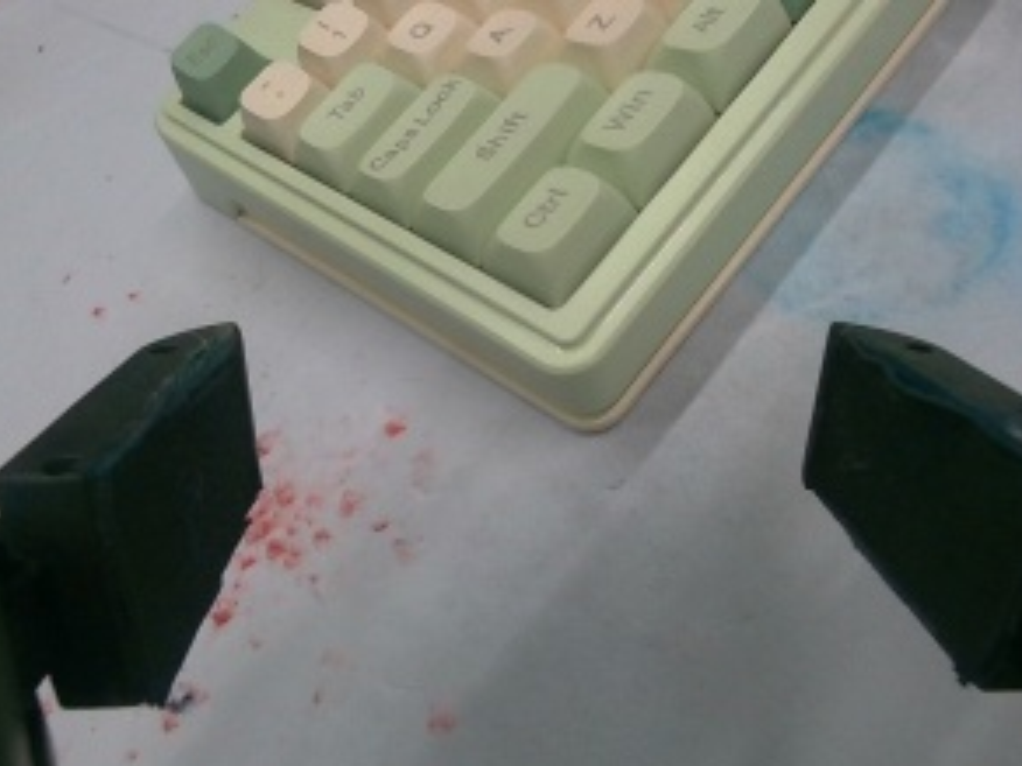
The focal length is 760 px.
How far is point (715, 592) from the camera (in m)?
0.118
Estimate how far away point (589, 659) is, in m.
0.121
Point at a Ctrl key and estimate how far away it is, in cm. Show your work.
Location: (572, 215)
Edges: (515, 284), (601, 179)
Apparent size = sqrt((601 - 515)**2 + (284 - 179)**2) = 136 px
Actual size ~ 2.2 cm
Distance from the camera = focal length * actual size / apparent size = 760 * 2.2 / 136 = 12.3 cm
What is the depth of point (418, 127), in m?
0.147
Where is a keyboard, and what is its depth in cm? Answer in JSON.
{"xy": [533, 162], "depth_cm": 13.5}
